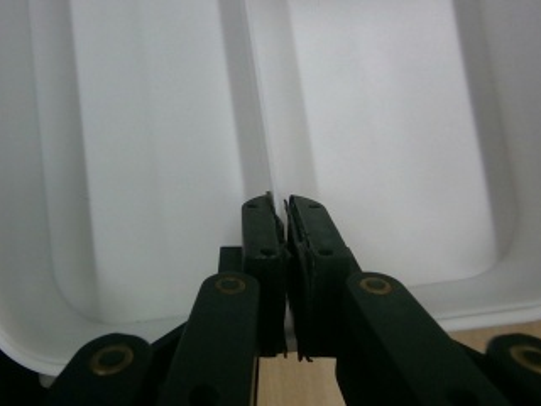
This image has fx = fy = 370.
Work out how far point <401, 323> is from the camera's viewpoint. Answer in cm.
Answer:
6.5 centimeters
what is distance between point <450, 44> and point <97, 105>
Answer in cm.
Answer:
18.0 centimeters
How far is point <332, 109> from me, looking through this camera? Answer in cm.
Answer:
18.6 centimeters
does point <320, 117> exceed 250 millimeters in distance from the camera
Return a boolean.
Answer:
false
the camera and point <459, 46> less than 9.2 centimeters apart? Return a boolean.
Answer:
false
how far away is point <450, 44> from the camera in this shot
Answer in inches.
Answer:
7.4 inches
